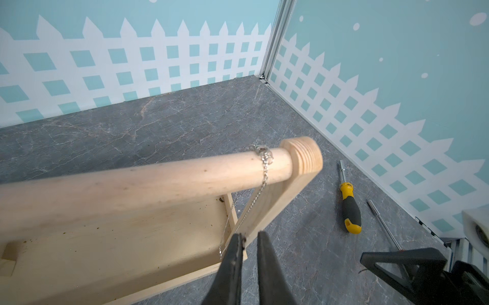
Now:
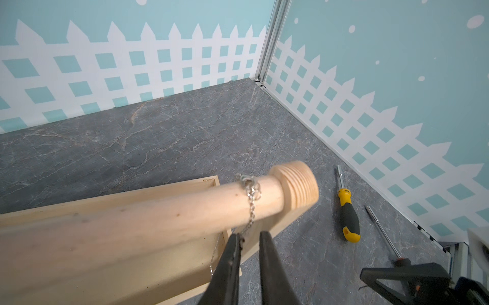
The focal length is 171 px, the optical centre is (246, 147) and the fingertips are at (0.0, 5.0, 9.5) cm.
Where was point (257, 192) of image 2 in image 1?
[270, 157]
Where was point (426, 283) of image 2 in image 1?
[423, 265]
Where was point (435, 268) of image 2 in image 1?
[432, 252]
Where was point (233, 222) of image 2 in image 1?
[249, 181]
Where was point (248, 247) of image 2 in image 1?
[257, 221]
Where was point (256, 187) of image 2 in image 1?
[268, 154]
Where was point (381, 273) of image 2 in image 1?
[380, 257]
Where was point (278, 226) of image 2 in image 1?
[285, 195]
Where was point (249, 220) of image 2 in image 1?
[262, 182]
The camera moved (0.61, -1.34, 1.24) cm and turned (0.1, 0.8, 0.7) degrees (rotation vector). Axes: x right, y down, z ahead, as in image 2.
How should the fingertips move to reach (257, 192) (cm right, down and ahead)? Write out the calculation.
Same point in image 1: (270, 157)
Lens distortion: small
Without the rotation = (270, 157) rotated by (-0.1, -0.8, -0.7) degrees = (268, 157)
Parallax in y = 157 - 192 = -35 px
Pixels from centre = 157 - 147 = 10 px
Depth = (focal length * move down - pixels from centre * move ahead) / parallax = (171 * (-1.34) - 10 * 1.24) / (-35) = (-229.14 - 12.4) / (-35) = -241.54 / (-35) = 6.9 cm
Right of the camera = (x - centre x) * depth / focal length = (257 - 246) * 6.9 / 171 = 0.4 cm
Down from the camera = (y - centre y) * depth / focal length = (192 - 147) * 6.9 / 171 = 1.8 cm
Offset = (right, down, depth) - fingertips = (0.4, 1.8, 6.9) - (0.0, 5.0, 9.5) = (0.4, -3.2, -2.6) cm
Would closing now pinch that exact spot? no
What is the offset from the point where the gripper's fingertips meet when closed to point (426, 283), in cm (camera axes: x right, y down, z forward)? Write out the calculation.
Same point in image 1: (423, 265)
Lens distortion: small
Without the rotation = (423, 265) rotated by (-0.1, -0.8, -0.7) degrees = (420, 262)
Parallax in y = 262 - 283 = -21 px
Pixels from centre = 262 - 147 = 115 px
Depth = (focal length * move down - pixels from centre * move ahead) / parallax = (171 * (-1.34) - 115 * 1.24) / (-21) = (-229.14 - 142.6) / (-21) = -371.74 / (-21) = 17.7 cm
Right of the camera: about 18.7 cm
Down from the camera: about 13.2 cm
Offset = (right, down, depth) - fingertips = (18.7, 13.2, 17.7) - (0.0, 5.0, 9.5) = (18.7, 8.2, 8.2) cm
Would closing now pinch that exact spot? no
